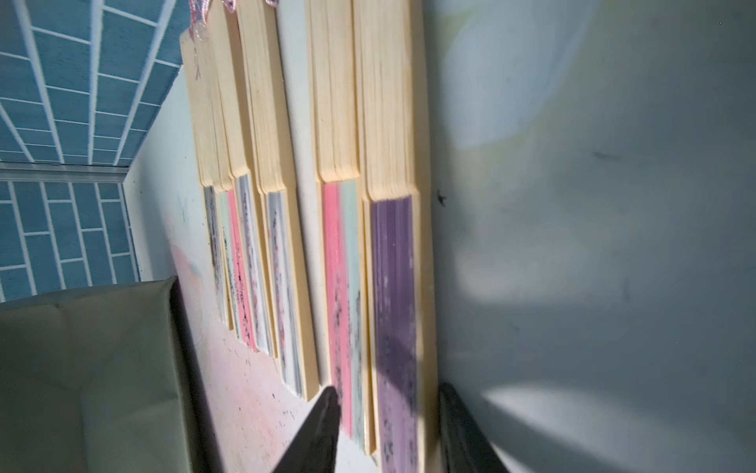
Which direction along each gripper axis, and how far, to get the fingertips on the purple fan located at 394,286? 4 millimetres right / 35 millimetres up / 12 millimetres forward
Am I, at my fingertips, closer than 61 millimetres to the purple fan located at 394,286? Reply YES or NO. YES
